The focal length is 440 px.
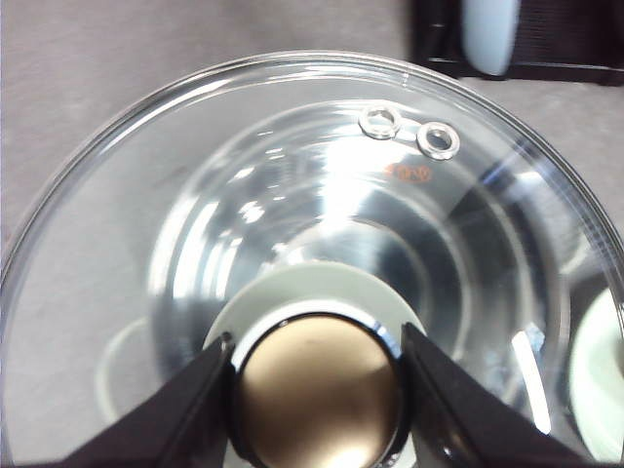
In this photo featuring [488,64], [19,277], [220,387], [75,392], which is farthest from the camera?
[488,64]

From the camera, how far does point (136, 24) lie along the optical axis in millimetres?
424

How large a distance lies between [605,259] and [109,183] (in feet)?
0.66

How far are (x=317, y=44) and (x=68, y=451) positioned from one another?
38.4cm

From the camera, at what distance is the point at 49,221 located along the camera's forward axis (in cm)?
16.6

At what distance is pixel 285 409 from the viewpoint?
3.94 inches

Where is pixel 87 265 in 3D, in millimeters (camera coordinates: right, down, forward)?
(-99, 13, 185)

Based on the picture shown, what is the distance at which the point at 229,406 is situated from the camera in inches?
4.05

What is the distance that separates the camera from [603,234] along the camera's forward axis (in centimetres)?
17.6

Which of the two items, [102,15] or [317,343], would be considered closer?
[317,343]

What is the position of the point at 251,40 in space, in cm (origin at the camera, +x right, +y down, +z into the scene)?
(-7.1, -18.6, 42.7)

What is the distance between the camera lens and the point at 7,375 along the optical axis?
0.525 ft

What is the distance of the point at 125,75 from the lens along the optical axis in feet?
1.36

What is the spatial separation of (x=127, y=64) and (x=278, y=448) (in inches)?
16.41

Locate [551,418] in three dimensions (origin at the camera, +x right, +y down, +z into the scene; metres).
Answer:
(0.095, 0.078, 0.187)

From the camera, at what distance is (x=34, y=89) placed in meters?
0.41

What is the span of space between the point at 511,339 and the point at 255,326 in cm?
16.2

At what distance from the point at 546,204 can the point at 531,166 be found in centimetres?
1.7

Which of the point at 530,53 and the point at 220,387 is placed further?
the point at 530,53

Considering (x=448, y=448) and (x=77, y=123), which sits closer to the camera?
(x=448, y=448)

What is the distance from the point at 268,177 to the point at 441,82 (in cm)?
8.8

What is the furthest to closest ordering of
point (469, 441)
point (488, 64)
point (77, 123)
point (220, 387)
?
point (77, 123), point (488, 64), point (220, 387), point (469, 441)

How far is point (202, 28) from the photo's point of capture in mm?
427
